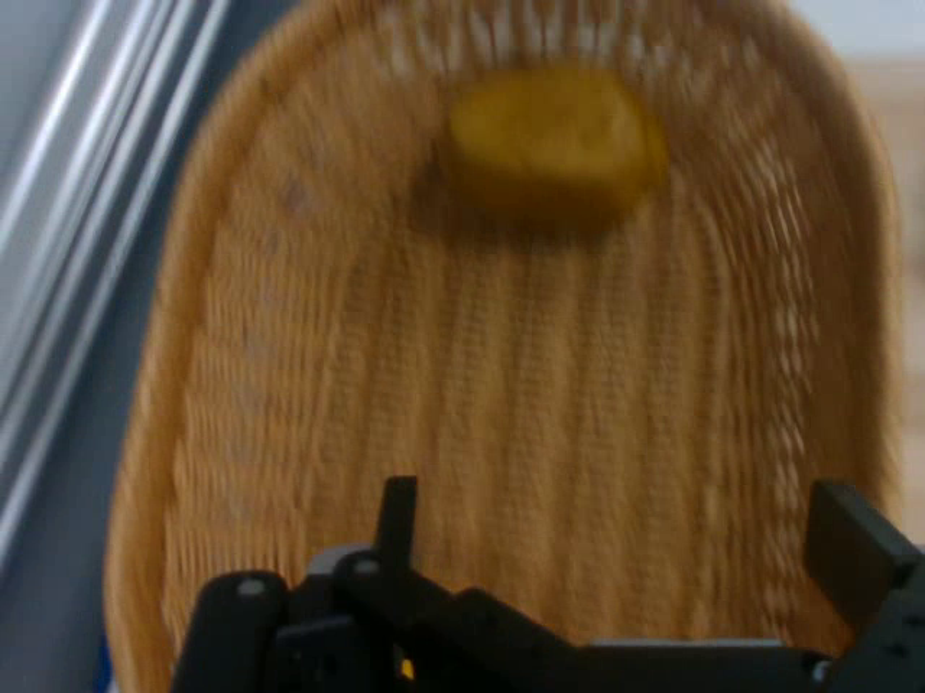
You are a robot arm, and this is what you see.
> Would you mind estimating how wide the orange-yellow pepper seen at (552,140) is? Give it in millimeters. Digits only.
87
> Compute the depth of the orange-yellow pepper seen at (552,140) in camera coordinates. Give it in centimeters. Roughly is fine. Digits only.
34
